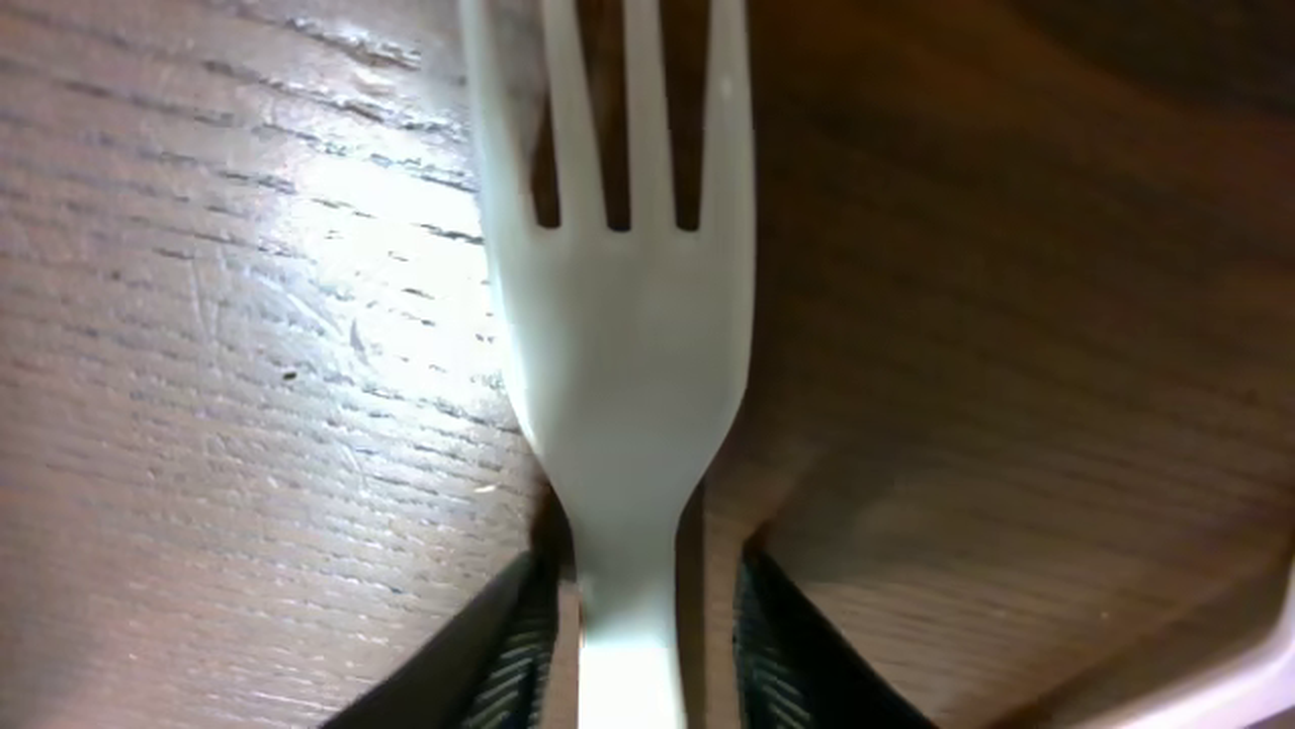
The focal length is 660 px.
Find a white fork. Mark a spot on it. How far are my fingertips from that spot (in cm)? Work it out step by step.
Where the fingertips would meet: pixel (640, 603), depth ≈ 9.5 cm
White fork: pixel (622, 304), depth ≈ 6.3 cm
Ahead = object depth − fingertip depth = 6.3 − 9.5 = -3.2 cm
Right of the fingertips ≈ -0.2 cm
Down from the fingertips ≈ -4.0 cm
Distance = √(ahead² + right² + down²) = √((-3.2)² + (-0.2)² + (-4.0)²) = 5.1 cm
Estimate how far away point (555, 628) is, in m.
0.10
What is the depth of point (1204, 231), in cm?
6.3
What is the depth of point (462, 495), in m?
0.09
